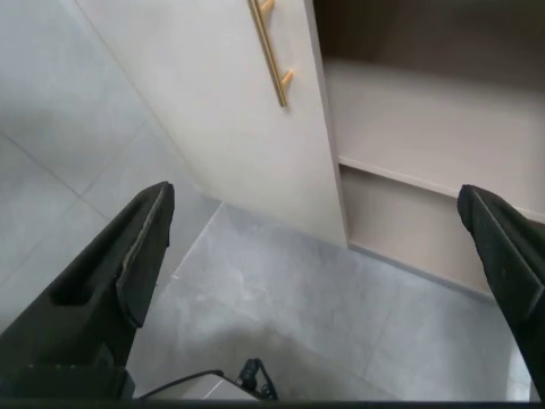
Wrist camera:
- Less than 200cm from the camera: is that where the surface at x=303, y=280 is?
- Yep
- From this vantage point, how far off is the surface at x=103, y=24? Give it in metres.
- Roughly 0.584m from the viewpoint.
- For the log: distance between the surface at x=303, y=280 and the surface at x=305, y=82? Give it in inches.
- The distance is about 23.6in.
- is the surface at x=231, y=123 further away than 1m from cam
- Nope
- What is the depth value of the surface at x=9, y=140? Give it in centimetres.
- Looks like 60.9cm.
